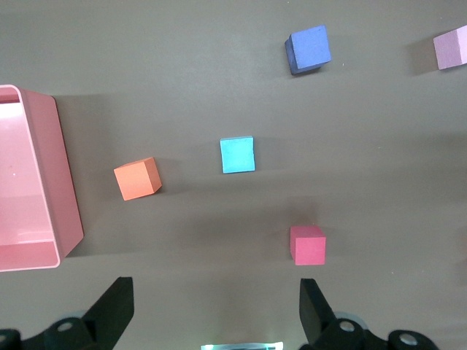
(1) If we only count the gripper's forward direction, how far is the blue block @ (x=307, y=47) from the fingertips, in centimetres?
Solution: 33.1
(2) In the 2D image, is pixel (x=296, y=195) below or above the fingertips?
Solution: above
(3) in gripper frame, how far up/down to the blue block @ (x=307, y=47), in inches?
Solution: 10.0 up
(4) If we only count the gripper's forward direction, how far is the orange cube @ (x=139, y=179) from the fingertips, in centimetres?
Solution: 35.8
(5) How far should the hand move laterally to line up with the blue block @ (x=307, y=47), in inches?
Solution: 5.1 right
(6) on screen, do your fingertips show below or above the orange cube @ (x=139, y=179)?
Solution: below
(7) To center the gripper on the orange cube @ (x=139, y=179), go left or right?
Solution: left
